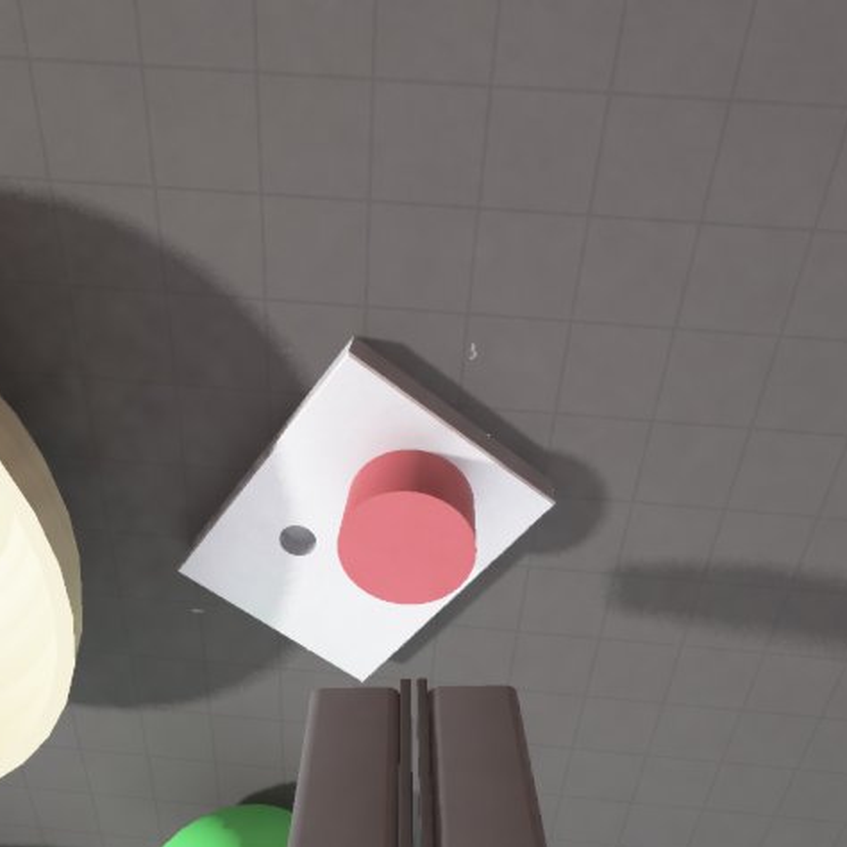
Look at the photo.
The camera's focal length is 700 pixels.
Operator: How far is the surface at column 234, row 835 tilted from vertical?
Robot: 16°
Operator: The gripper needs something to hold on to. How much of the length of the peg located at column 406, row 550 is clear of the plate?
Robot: 1.4 cm
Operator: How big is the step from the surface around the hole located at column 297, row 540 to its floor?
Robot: 0.5 cm
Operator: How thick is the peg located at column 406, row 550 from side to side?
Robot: 2.4 cm
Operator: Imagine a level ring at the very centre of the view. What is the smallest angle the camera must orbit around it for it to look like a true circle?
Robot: 27°
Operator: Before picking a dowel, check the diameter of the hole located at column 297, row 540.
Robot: 0.7 cm
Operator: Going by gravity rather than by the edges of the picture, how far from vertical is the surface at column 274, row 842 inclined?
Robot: 16°
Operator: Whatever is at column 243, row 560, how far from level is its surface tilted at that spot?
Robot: 0°
